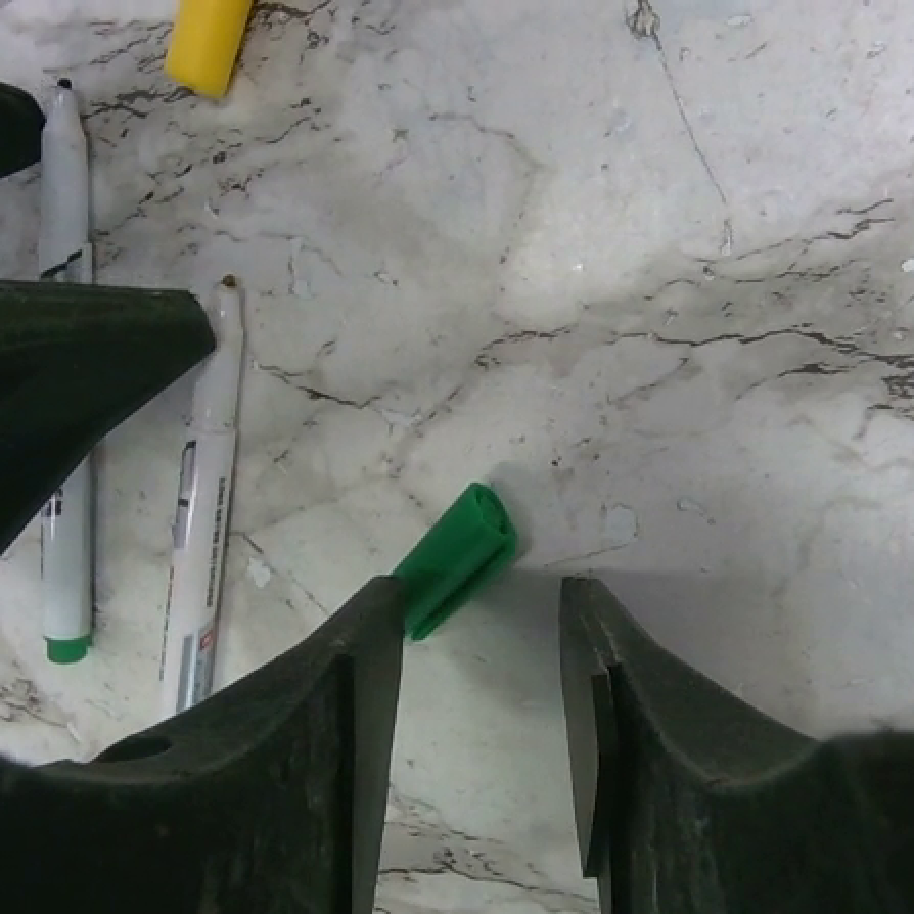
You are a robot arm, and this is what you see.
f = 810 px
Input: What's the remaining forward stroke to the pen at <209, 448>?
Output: 0.032 meters
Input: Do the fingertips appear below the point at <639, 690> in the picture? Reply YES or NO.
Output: NO
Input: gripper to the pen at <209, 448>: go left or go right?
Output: left
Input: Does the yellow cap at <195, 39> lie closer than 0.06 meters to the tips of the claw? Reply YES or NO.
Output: NO
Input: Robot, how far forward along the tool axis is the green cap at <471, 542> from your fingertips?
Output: 0.008 meters
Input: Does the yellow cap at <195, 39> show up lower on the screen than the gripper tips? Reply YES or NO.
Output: NO
